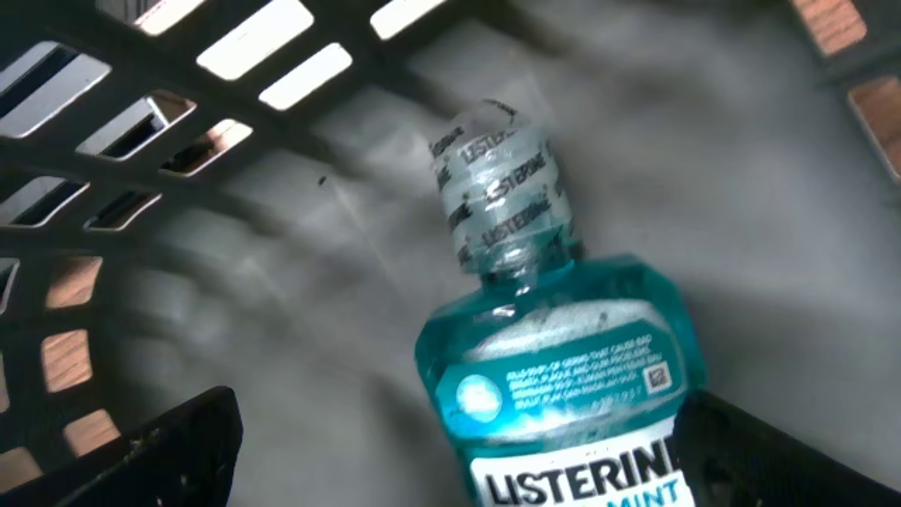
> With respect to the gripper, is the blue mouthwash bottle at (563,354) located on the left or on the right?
right
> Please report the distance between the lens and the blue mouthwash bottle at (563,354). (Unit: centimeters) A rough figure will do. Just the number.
10
